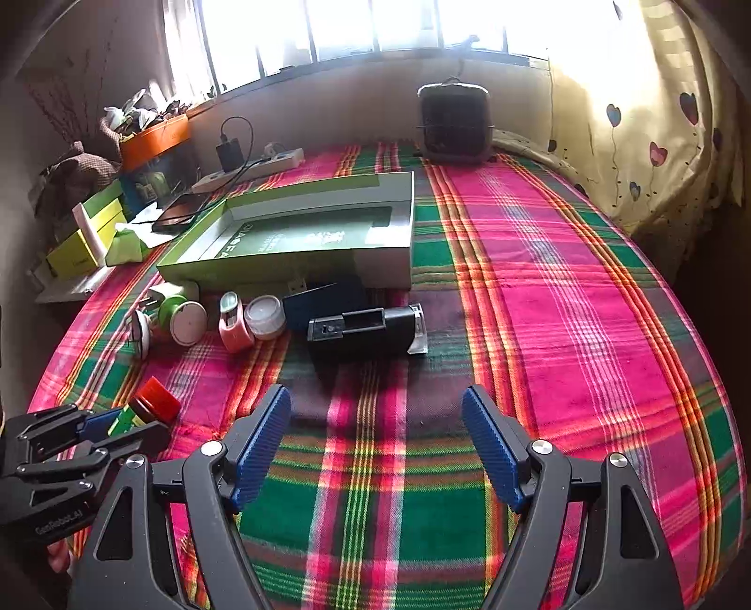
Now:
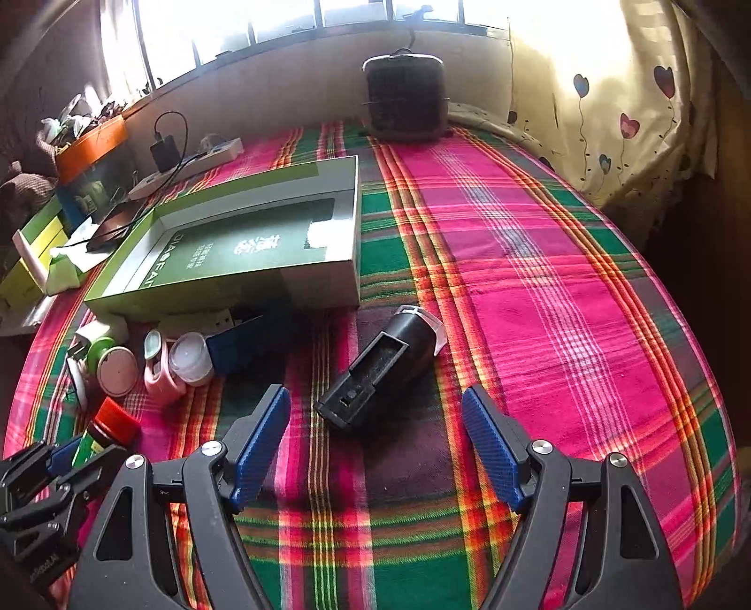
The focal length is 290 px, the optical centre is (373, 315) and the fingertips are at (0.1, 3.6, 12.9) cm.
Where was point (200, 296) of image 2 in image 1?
[272, 270]
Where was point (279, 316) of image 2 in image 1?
[347, 286]
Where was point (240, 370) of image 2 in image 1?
[307, 328]
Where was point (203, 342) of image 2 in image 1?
[277, 302]
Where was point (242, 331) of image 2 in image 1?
[314, 296]
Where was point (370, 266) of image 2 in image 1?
[420, 260]
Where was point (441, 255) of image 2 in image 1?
[479, 257]
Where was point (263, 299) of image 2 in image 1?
[331, 276]
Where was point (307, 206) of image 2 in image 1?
[367, 211]
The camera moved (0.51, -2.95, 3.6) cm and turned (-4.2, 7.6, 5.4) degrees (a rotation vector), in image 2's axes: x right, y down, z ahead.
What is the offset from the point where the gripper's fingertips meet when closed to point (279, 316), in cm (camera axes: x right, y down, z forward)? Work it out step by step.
Same point in image 1: (347, 286)
Lens distortion: small
With the camera's turn undone = (347, 286) rotated by (4.2, -7.6, -5.4) degrees = (303, 268)
Shift in y = 268 − 316 = -48 px
Pixels from centre = 268 − 315 = -47 px
Depth = (focal length × move down − pixels from centre × move ahead) / shift = (290 × (-2.95) − (-47) × 3.6) / (-48) = (-855.5 − (-169.2)) / (-48) = -686.3 / (-48) = 14.3 cm
Right of the camera ≈ -4.8 cm
Down from the camera ≈ 0.1 cm
From the fingertips = (right, down, depth) − fingertips = (-4.8, 0.1, 14.3) − (0.1, 3.6, 12.9) = (-4.9, -3.5, 1.4) cm
If I closed now, would that point be between the fingertips? no
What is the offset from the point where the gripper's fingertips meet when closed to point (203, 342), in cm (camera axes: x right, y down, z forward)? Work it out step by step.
Same point in image 1: (277, 302)
Lens distortion: too large to triangulate
Estimated depth ≈ 13.9 cm
Right of the camera ≈ -9.4 cm
Down from the camera ≈ 1.5 cm
From the fingertips = (right, down, depth) − fingertips = (-9.4, 1.5, 13.9) − (0.1, 3.6, 12.9) = (-9.5, -2.1, 1.0) cm
If I closed now, would that point be between the fingertips? no
